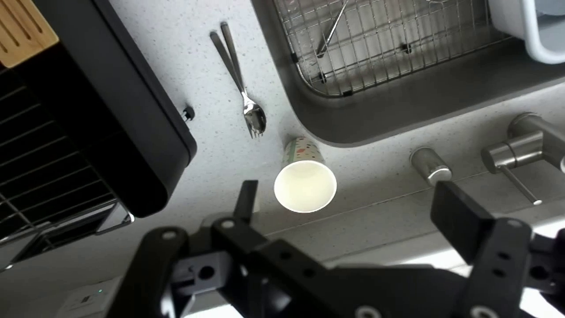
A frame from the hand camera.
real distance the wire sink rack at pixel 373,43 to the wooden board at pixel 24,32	60cm
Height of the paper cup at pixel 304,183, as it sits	11cm
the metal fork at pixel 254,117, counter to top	3cm
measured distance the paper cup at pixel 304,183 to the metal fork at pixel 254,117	13cm
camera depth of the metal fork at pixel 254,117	50cm
